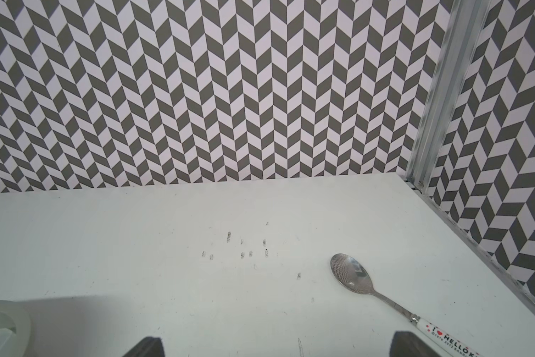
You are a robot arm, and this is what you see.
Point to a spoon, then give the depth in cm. (383, 300), 24 cm
